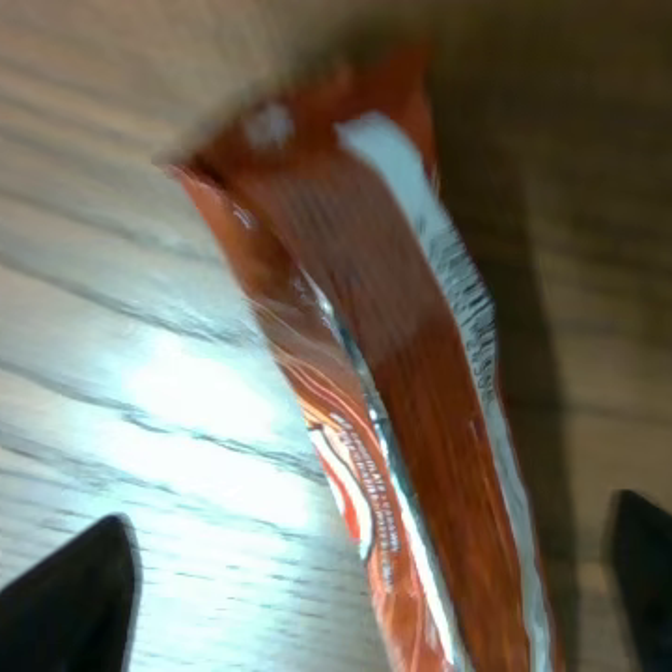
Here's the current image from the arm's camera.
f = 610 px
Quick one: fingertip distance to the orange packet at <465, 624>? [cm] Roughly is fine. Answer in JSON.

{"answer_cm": 3}

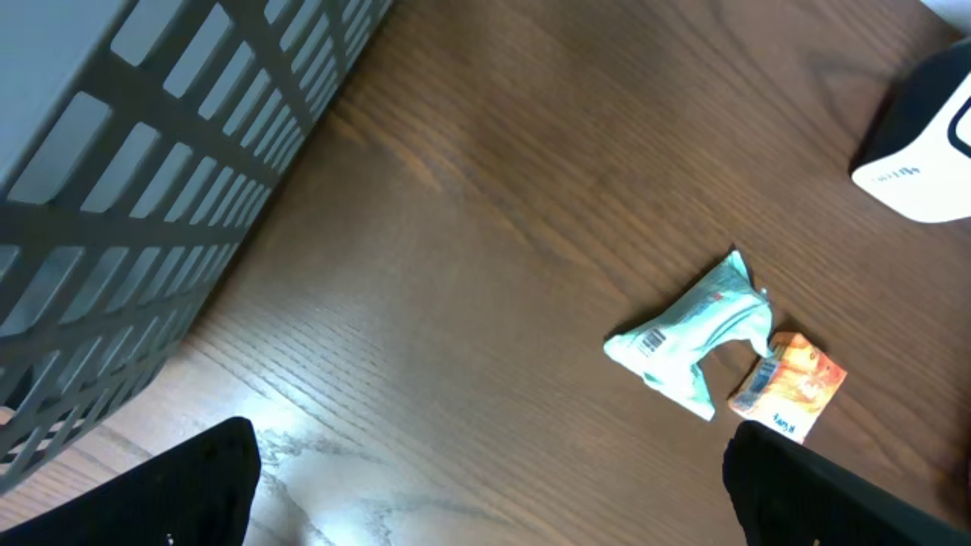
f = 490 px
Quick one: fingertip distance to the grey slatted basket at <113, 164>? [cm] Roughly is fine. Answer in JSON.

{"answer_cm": 12}

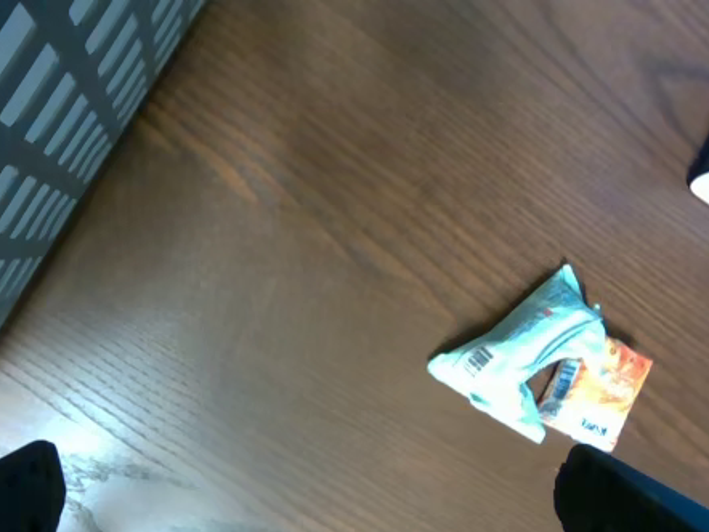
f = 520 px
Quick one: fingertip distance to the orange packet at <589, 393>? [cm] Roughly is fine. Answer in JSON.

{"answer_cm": 34}

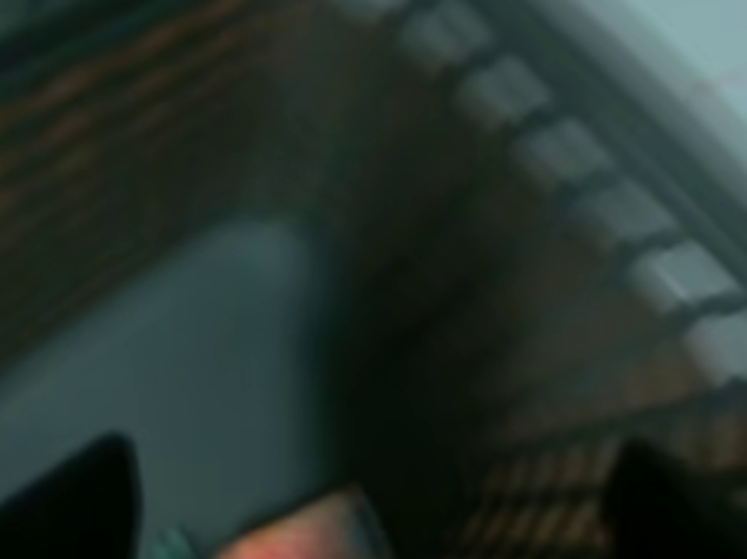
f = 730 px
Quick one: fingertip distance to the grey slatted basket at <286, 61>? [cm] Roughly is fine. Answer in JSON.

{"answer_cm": 27}

